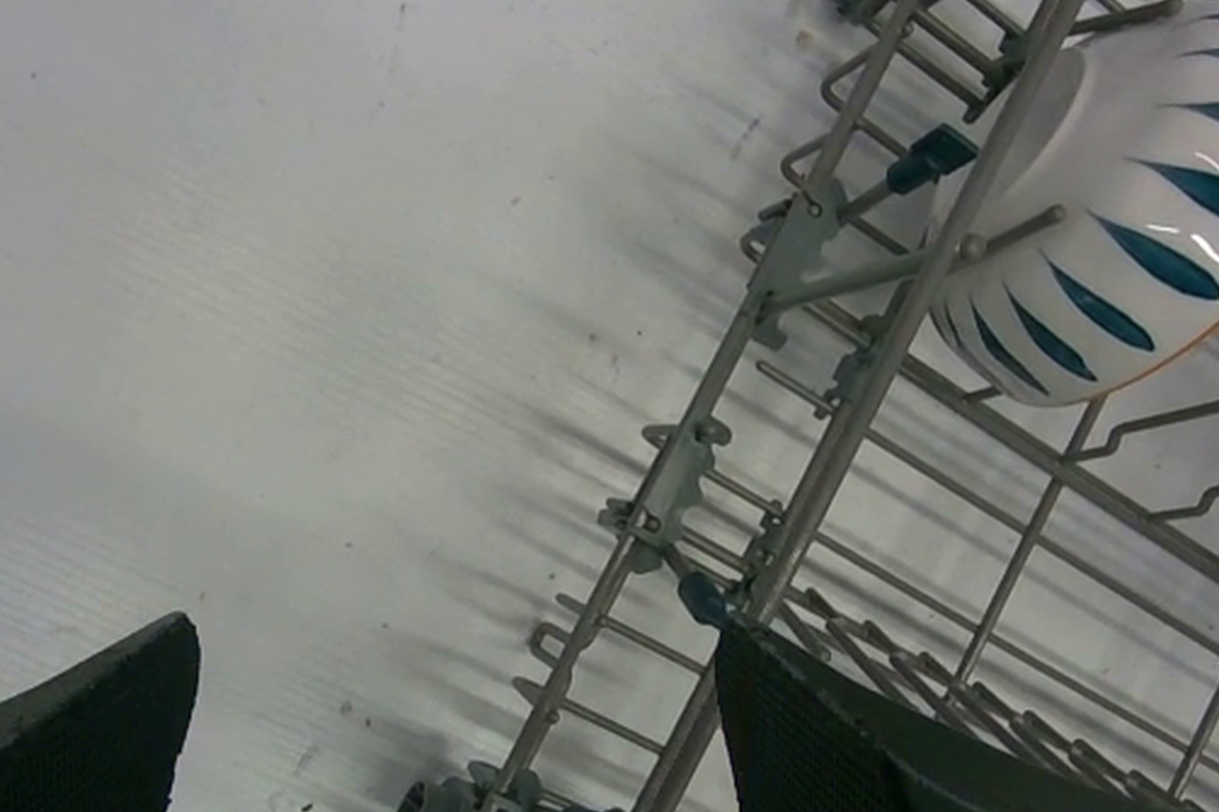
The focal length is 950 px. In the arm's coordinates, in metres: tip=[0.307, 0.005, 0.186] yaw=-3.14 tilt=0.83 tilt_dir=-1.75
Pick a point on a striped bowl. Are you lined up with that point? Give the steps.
Striped bowl: at (1137, 139)
Where the gripper would land, going straight down: (365, 578)
Gap right in the image ≈ 0.161 m
Gap up in the image ≈ 0.109 m
Image right, in the arm's axes = (cos(yaw), sin(yaw)) = (cos(-3.14), sin(-3.14)) = (-1.000, -0.002)
Image up, in the arm's axes = (-sin(yaw), cos(yaw)) = (0.002, -1.000)
Move = gap right × image right + gap up × image up = 0.161 × (-1.000, -0.002) + 0.109 × (0.002, -1.000) = (-0.161, -0.109) m
New position = tip + move = (0.307, 0.005) + (-0.161, -0.109) = (0.146, -0.104) m
Length of the move = √((-0.161)² + (-0.109)²) = 0.194 m
Lined up (within 0.02 m)? 0.194 ≥ 0.02, so no
